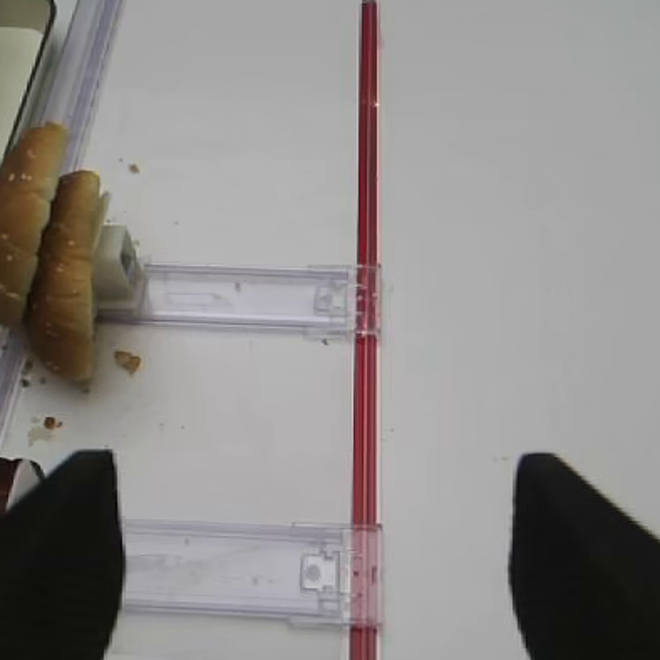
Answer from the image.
(1) How far away along the pointing direction is the red strip at pixel (367, 433) from the gripper fingertips?
a. 21.2cm b. 90.3cm c. 43.8cm
Solution: a
(2) Left or right of the claw is the red strip at pixel (367, 433)?
a. left b. right
Solution: b
